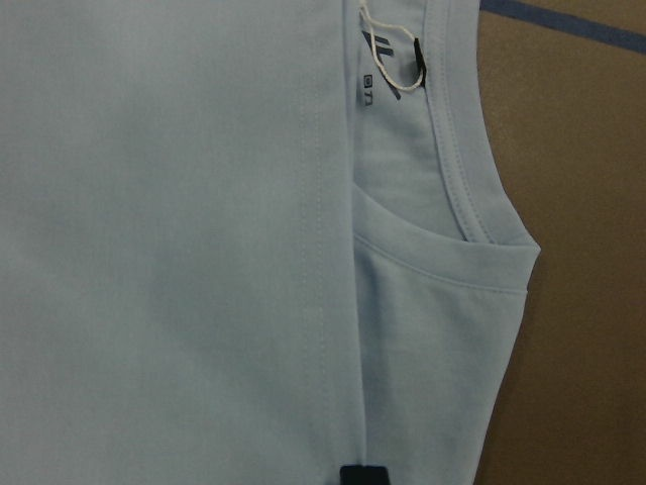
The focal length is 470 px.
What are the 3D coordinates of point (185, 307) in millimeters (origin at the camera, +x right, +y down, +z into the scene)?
(-55, 26, 185)

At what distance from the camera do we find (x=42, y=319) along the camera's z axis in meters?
0.180

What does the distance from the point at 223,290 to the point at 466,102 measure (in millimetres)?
135

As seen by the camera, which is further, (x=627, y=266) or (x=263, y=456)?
(x=627, y=266)

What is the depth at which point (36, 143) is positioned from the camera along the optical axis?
19.6cm

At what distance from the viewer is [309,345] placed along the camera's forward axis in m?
0.180

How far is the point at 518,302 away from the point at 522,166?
60mm

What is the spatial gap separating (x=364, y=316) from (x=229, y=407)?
63mm

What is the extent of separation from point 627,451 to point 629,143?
0.130 m

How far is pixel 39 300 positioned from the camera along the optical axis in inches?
7.15

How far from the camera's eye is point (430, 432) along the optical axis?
179 mm

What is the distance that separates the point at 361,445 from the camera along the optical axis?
16.9 cm

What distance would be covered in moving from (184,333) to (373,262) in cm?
8.1

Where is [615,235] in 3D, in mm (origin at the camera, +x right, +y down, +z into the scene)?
(125, -2, 199)

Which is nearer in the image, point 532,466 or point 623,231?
point 532,466

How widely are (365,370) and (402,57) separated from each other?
0.458 feet

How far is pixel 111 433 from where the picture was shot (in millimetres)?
172

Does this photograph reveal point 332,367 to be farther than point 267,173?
No

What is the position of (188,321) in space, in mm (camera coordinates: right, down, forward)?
(-54, 32, 184)

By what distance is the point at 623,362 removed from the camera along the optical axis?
187 mm

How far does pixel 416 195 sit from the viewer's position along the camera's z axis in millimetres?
202
